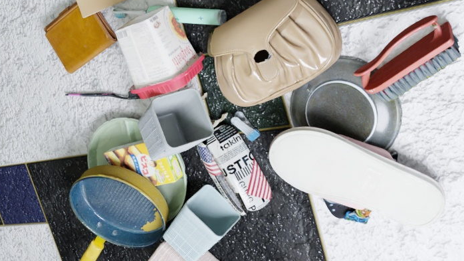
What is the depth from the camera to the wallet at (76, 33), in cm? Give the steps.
Edge pixels: (54, 50), (103, 16)
True size across the view ≈ 11.4 cm
Apparent size = √((103 − 54)² + (50 − 16)²) = 60 px
Focal length ≈ 610 px
Depth = focal length × true size ÷ apparent size = 610 × 11.4 ÷ 60 = 115.9 cm
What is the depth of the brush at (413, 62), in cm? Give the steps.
Edge pixels: (363, 88), (452, 29)
True size across the view ≈ 15.2 cm
Apparent size = √((452 − 363)² + (88 − 29)²) = 107 px
Depth = focal length × true size ÷ apparent size = 610 × 15.2 ÷ 107 = 86.7 cm
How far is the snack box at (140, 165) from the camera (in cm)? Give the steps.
Edge pixels: (111, 149), (183, 177)
True size across the view ≈ 14.6 cm
Apparent size = √((183 − 111)² + (177 − 149)²) = 77 px
Depth = focal length × true size ÷ apparent size = 610 × 14.6 ÷ 77 = 115.7 cm
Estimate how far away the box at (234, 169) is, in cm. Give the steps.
Edge pixels: (216, 128), (261, 209)
True size across the view ≈ 16.6 cm
Apparent size = √((261 − 216)² + (209 − 128)²) = 93 px
Depth = focal length × true size ÷ apparent size = 610 × 16.6 ÷ 93 = 108.9 cm
